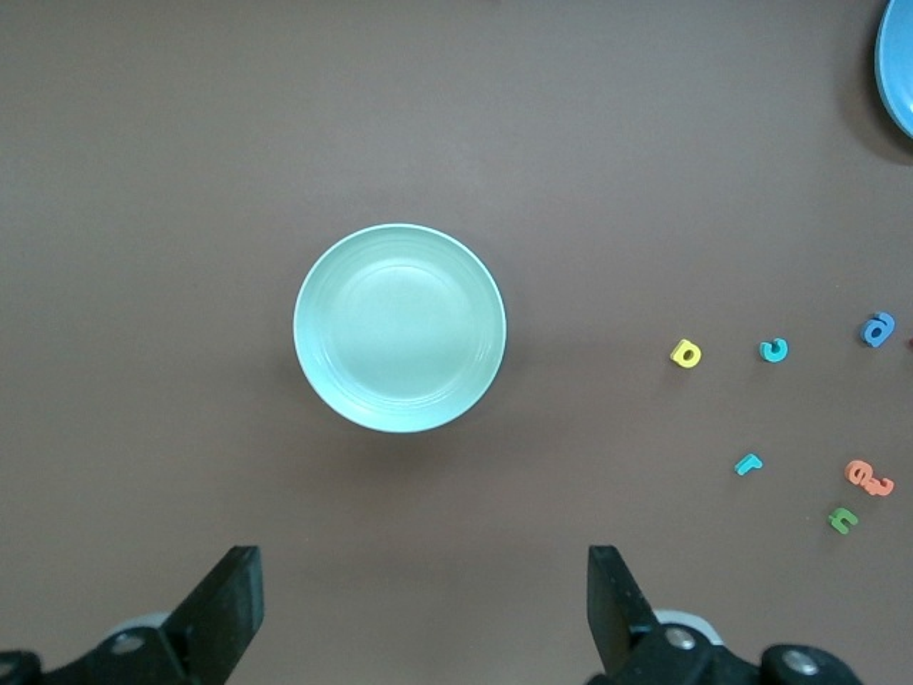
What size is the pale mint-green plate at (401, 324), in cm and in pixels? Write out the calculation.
Real size ~ 19.6 cm
Edge pixels: (294, 328), (505, 328)
Apparent size = 505 - 294 = 211 px
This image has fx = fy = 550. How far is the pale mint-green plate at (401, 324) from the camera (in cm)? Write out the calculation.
Depth = focal length * real size / apparent size = 550 * 19.6 / 211 = 51.1 cm
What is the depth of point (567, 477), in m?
0.57
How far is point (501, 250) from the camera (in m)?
0.53
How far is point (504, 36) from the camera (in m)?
0.50
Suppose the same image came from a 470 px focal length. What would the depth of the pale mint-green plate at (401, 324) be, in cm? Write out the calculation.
Depth = focal length * real size / apparent size = 470 * 19.6 / 211 = 43.7 cm
